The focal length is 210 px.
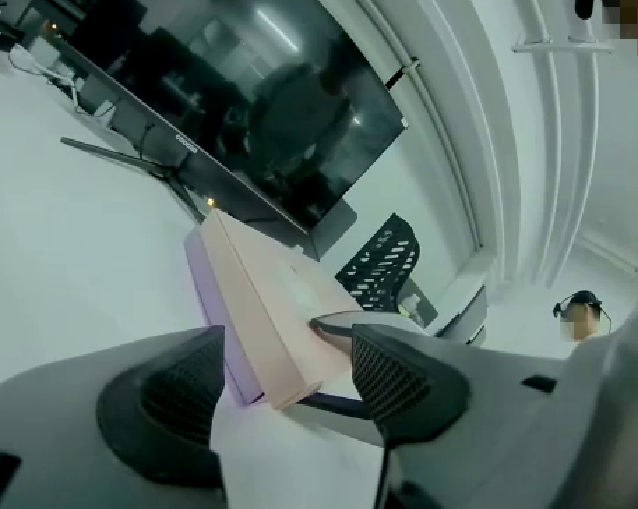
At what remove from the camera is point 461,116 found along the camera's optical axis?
826 millimetres

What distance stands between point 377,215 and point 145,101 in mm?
1039

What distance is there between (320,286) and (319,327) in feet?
0.469

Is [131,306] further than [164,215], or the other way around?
[164,215]

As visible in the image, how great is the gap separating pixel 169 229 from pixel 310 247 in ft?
1.412

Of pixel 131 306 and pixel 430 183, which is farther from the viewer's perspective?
pixel 430 183

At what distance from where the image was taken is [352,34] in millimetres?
575

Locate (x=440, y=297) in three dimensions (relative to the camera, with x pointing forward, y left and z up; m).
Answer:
(1.867, -1.128, -0.422)

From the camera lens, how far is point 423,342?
0.072m

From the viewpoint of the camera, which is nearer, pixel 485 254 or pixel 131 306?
pixel 131 306

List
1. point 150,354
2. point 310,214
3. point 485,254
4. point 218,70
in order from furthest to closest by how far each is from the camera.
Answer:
1. point 485,254
2. point 310,214
3. point 218,70
4. point 150,354

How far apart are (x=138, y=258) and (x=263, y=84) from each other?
12.69 inches

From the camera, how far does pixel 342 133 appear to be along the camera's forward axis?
0.371 meters

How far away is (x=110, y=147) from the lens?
247 millimetres

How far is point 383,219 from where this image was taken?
1.104 meters

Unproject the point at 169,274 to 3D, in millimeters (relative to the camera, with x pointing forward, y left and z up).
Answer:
(205, 168, -27)

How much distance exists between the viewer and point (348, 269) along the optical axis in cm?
55.7

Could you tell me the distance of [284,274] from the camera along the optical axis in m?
0.264

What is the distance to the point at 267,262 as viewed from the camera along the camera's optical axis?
0.250 meters

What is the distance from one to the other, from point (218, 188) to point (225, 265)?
0.327 metres

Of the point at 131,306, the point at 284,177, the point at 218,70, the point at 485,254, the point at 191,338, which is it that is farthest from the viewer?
the point at 485,254

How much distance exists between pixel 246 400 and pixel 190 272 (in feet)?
0.530

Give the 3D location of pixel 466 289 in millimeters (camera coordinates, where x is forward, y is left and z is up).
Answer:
(1759, -1343, -347)
